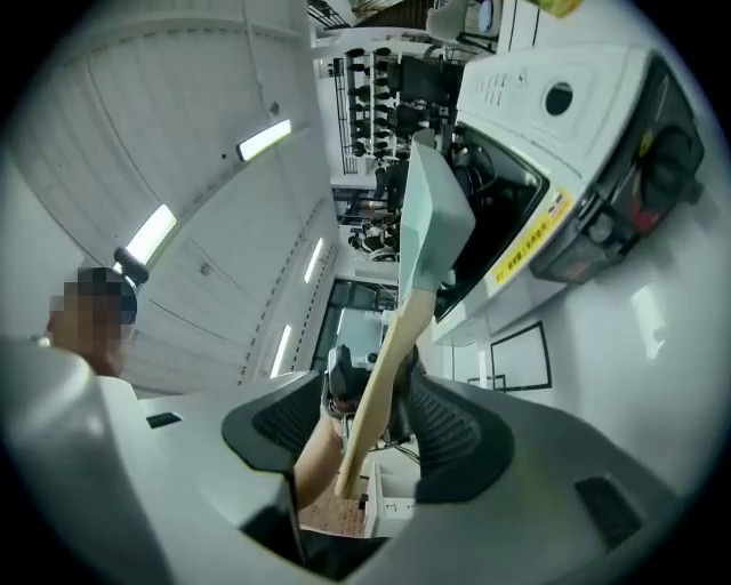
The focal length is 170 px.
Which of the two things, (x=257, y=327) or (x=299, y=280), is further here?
(x=299, y=280)

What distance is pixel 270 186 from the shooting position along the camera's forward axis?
2.327 metres

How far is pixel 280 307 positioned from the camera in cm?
288.8

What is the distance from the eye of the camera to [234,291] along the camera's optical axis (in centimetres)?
200.9

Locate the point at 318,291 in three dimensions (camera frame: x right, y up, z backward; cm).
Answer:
(-128.6, -5.6, -468.2)

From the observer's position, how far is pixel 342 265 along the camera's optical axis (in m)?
5.024

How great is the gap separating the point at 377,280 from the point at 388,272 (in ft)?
1.839

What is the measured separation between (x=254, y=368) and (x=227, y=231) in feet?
6.701

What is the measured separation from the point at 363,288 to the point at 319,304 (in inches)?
57.33

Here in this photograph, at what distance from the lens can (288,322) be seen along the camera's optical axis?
345.1cm

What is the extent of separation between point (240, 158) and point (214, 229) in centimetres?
84.3

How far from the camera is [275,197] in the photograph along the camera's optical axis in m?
2.527

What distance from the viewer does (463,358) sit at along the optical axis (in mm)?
313

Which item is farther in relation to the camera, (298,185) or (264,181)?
(298,185)

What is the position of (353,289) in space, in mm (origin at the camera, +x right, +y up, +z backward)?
(-327, 8, -5203)

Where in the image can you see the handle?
[387,366]

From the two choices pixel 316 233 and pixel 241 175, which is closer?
pixel 241 175

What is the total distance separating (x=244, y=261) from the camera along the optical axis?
7.006 feet
